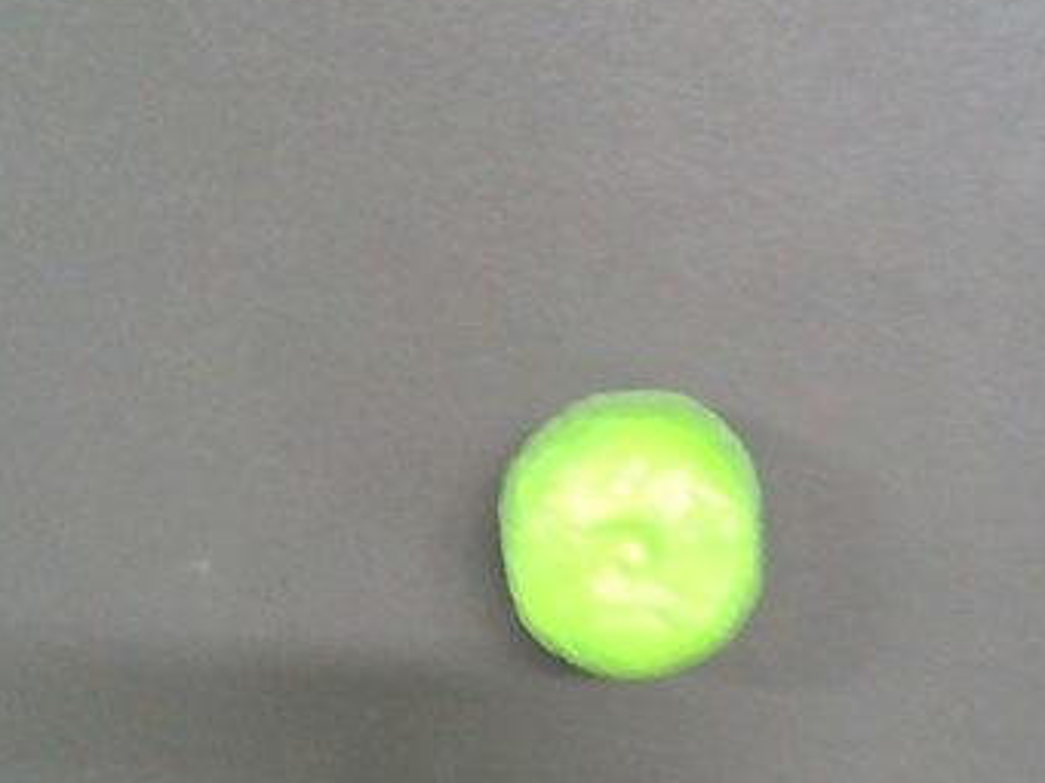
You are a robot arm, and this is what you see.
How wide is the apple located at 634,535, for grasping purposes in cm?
approx. 6 cm

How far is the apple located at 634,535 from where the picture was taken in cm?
approx. 28 cm

